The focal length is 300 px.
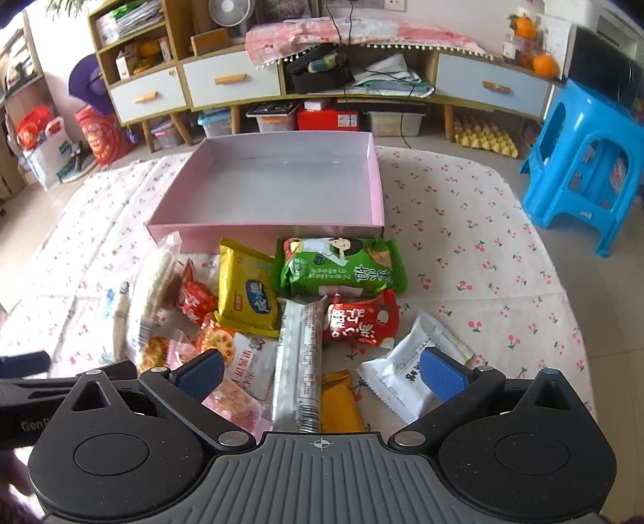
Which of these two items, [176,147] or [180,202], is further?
[176,147]

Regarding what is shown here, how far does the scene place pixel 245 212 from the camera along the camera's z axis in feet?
1.175

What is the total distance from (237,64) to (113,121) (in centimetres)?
76.5

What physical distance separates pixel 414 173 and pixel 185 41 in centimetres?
108.3

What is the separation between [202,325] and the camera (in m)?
0.251

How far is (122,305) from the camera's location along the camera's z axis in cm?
25.8

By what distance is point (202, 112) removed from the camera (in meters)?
1.057

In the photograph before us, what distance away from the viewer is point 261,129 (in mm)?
1111

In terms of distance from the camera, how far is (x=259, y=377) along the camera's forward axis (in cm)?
23.2

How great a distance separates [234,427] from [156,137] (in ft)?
4.880

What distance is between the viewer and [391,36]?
2.438ft

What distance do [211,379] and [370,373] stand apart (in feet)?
0.480

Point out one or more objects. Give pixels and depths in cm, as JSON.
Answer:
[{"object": "green bag", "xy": [340, 263], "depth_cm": 25.2}, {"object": "pink box", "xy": [364, 193], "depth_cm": 37.1}, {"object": "yellow packet", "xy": [248, 296], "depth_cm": 24.6}, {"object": "white pouch", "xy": [411, 371], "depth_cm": 21.9}, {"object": "silver stick", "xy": [300, 359], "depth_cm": 21.5}, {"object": "orange bar", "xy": [340, 399], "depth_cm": 21.5}]

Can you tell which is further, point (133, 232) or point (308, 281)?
point (133, 232)

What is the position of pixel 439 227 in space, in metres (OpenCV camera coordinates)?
(0.137, -0.060, 0.332)

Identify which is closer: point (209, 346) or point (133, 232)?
point (209, 346)

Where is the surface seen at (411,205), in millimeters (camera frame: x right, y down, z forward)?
(111, -91, 356)

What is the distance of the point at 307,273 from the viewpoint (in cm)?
25.1
